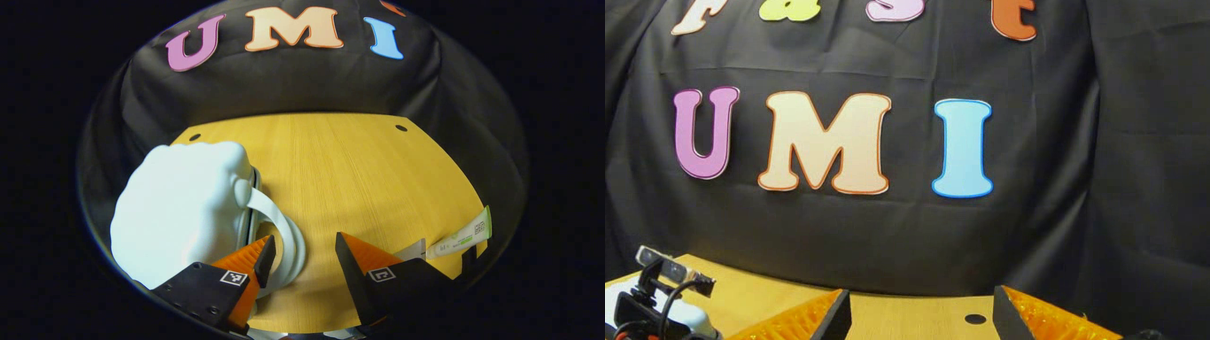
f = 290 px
Is pixel (775, 309) farther from the camera than pixel (994, 231), or is it the other way around?
pixel (994, 231)
distance from camera to pixel (1119, 13)? A rough figure will do.
27 in
Quick sanity check: pixel (1142, 228) more than 40 in out from the camera? Return a boolean.
false
